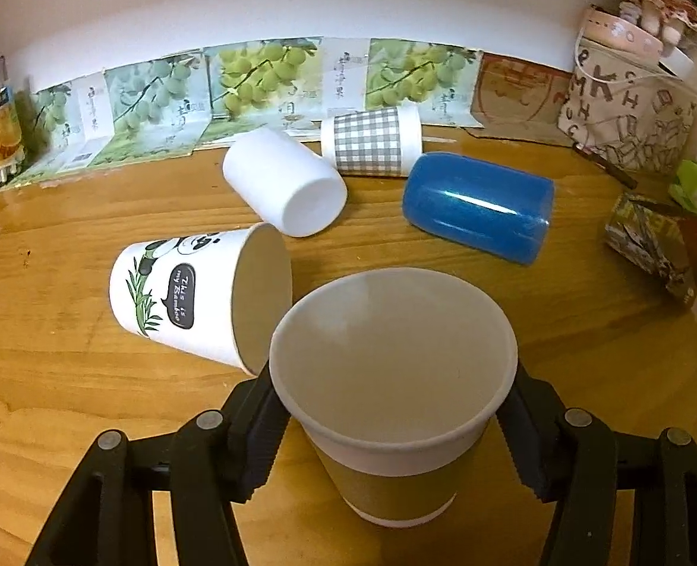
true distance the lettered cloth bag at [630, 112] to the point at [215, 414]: 53cm
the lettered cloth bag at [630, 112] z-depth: 33cm
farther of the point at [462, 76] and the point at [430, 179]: the point at [462, 76]
